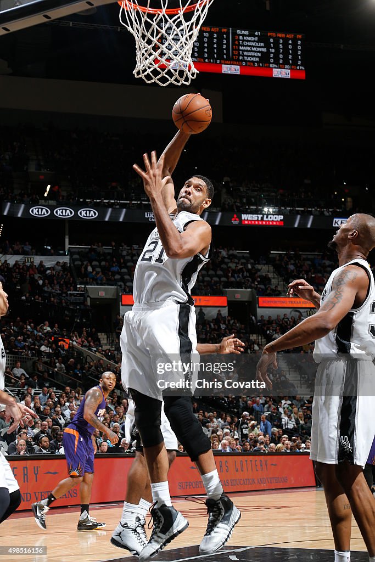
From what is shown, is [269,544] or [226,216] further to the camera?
[226,216]

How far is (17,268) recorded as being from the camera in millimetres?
22016

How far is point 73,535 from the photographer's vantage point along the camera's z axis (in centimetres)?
754

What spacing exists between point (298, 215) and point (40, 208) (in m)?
10.6

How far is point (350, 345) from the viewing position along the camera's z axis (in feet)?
14.3

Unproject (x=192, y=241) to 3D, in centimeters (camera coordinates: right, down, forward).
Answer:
(4, -26, 405)

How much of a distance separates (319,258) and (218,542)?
25.4 metres

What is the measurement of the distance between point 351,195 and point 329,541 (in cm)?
2503

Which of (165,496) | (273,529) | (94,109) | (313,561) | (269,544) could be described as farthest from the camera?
(94,109)

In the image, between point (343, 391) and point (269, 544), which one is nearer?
point (343, 391)

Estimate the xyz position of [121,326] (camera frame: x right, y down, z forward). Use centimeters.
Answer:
(-223, 154, 2095)

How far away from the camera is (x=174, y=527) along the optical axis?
3.87 metres

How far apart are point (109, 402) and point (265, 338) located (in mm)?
9179

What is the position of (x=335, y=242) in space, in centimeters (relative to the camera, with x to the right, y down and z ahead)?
(112, -29, 470)

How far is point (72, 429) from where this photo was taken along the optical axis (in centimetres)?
870

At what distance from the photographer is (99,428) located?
800 centimetres

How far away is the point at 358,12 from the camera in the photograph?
21172mm

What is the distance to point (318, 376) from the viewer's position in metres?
4.45

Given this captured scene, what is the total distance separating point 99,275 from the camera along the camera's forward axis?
23.6 meters

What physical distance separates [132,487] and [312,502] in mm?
7470

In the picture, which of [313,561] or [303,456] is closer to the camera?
[313,561]

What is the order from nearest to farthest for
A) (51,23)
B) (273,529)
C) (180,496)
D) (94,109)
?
(273,529), (180,496), (51,23), (94,109)

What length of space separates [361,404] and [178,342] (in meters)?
1.33
